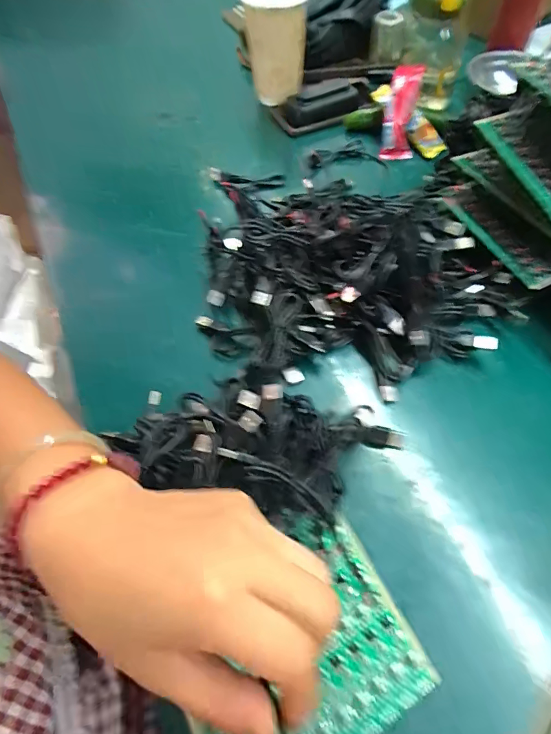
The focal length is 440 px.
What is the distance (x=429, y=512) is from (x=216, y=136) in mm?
1208

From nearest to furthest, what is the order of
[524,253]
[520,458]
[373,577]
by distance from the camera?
[373,577] < [520,458] < [524,253]

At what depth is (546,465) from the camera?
1.129ft

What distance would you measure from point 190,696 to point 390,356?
29.1 cm

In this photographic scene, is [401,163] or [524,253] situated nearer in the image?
[524,253]

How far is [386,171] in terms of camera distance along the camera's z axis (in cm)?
57.8

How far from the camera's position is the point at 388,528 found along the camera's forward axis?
33.6cm

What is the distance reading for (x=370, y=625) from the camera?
0.997 feet

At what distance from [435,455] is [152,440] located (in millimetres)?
229

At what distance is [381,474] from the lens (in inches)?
13.98

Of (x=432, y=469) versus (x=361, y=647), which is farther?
(x=432, y=469)

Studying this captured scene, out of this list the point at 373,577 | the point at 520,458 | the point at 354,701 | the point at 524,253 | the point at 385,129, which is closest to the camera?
the point at 354,701

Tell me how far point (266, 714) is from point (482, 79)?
821mm

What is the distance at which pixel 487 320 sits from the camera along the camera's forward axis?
0.421 metres

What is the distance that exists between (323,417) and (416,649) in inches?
6.44

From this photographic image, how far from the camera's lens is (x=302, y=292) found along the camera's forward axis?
0.402 metres

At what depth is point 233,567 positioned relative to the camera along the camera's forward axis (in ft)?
0.587

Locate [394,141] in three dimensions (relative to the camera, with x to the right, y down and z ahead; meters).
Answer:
(0.164, -0.310, 0.565)

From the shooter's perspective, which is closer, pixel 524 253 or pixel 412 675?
pixel 412 675

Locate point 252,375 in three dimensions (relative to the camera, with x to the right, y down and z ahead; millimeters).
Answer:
(-18, 7, 391)

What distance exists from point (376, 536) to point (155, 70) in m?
1.102

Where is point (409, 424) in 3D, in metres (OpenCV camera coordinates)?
(0.119, 0.050, 0.376)

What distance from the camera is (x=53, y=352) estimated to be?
0.492 meters
